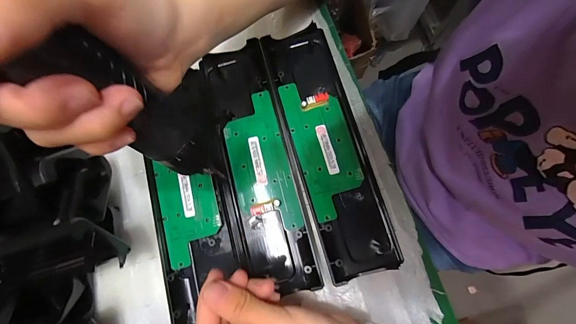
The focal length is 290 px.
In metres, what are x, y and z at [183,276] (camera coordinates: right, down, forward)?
(-0.099, 0.109, 0.275)

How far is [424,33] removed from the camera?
1.13 meters

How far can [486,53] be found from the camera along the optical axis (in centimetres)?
22.9

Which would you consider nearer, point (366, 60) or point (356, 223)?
point (356, 223)

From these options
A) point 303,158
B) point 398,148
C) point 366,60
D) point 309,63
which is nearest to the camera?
point 303,158

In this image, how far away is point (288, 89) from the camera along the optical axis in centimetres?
29.0

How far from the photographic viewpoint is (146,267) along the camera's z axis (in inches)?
11.08

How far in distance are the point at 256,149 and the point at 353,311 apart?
17.3 centimetres

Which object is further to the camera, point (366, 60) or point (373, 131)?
point (366, 60)

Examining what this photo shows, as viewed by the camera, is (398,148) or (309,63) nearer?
(309,63)

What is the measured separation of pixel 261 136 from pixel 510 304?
1087 mm

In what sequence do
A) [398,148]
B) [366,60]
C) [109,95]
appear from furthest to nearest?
[366,60], [398,148], [109,95]

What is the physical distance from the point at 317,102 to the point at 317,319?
186mm

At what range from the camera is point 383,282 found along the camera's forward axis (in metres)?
0.26

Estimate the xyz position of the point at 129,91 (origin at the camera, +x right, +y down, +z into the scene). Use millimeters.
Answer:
(-71, -31, 130)

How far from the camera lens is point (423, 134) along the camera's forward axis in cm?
36.5

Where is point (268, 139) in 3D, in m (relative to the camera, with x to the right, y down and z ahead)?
(-0.019, -0.023, 0.286)

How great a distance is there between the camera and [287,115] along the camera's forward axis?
285 mm

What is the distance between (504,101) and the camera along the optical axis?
0.766 ft

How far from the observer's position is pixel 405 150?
0.42 meters

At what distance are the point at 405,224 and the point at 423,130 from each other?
14.3 centimetres

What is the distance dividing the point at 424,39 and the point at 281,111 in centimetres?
110.9

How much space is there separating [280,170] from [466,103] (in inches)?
6.95
